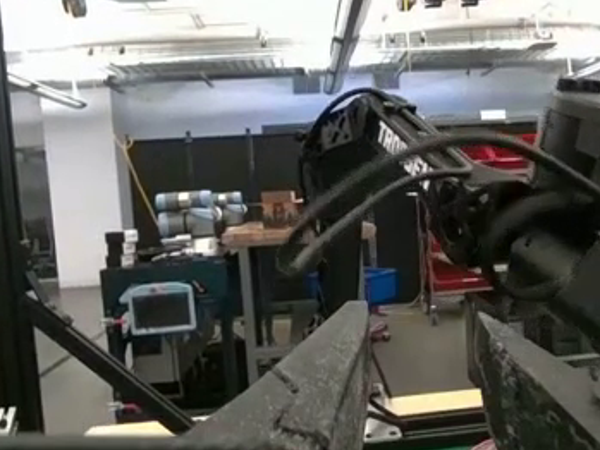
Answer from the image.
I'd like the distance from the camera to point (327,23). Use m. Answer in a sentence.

I'd say 4.64m.

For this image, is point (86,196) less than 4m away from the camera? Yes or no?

No.

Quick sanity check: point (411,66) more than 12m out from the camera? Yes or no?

No.

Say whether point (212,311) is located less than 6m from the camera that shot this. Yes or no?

Yes.

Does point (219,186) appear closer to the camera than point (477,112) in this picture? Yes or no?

Yes.

